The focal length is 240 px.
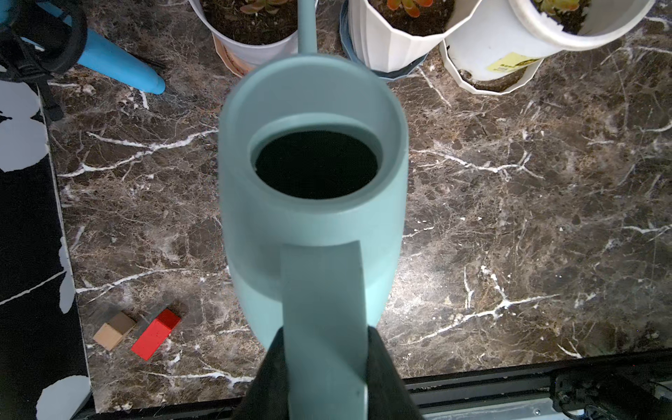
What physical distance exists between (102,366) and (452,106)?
653 mm

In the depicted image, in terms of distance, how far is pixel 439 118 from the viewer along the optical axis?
1.182 feet

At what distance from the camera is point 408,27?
0.26m

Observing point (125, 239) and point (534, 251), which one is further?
point (534, 251)

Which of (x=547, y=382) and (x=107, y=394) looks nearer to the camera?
(x=107, y=394)

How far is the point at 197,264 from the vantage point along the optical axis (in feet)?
1.17

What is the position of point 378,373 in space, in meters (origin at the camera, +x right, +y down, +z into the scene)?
(0.014, 0.045, 0.067)

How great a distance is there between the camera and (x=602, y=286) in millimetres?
407

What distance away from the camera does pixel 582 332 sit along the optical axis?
0.41 meters

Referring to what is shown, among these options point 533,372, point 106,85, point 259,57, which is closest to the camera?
point 259,57

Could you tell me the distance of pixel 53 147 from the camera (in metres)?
0.33

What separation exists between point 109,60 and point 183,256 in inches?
9.46

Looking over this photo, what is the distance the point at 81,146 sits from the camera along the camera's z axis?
33.0 centimetres

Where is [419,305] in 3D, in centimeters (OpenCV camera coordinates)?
(14.7, 15.7, 38.7)

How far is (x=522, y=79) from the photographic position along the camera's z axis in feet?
1.17

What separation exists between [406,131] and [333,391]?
7.3 centimetres

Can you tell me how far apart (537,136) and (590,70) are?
0.13 meters
